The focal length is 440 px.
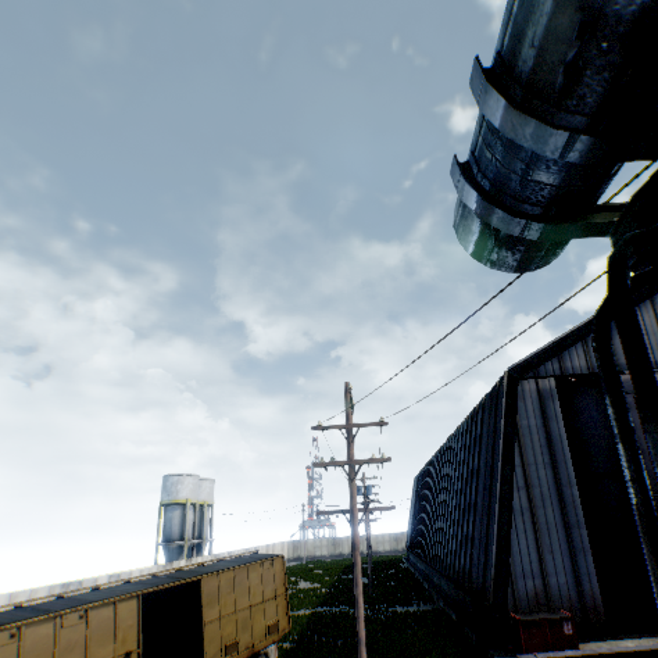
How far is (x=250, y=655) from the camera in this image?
61.4ft

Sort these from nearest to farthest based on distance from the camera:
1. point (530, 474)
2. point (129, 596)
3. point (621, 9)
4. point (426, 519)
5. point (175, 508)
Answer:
point (621, 9), point (129, 596), point (530, 474), point (426, 519), point (175, 508)

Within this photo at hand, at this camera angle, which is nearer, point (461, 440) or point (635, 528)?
point (635, 528)

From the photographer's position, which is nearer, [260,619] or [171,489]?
[260,619]

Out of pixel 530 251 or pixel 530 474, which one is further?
pixel 530 474

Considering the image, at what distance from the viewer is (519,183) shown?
7.50ft

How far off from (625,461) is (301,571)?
6314cm

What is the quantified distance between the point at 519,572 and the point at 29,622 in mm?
16171

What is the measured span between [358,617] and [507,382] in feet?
39.3

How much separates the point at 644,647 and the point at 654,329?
19.8 metres

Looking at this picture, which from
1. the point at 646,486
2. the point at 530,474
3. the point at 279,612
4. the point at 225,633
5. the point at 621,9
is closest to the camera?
the point at 621,9

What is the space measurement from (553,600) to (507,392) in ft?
28.1

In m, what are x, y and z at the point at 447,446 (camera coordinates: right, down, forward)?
(9.65, 9.54, 34.30)

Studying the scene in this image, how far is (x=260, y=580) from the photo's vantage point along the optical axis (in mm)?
18875

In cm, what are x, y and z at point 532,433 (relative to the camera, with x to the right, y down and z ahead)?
(900, 464, 1843)

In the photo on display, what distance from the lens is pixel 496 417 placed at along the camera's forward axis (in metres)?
19.9

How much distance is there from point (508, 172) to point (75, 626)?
1604 centimetres

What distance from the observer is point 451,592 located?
2418cm

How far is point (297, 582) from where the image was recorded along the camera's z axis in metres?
45.7

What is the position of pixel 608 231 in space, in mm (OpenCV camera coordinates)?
(1523, -525, 2334)

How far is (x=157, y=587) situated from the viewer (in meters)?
14.9

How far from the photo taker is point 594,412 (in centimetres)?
1898

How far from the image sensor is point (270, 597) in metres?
19.0
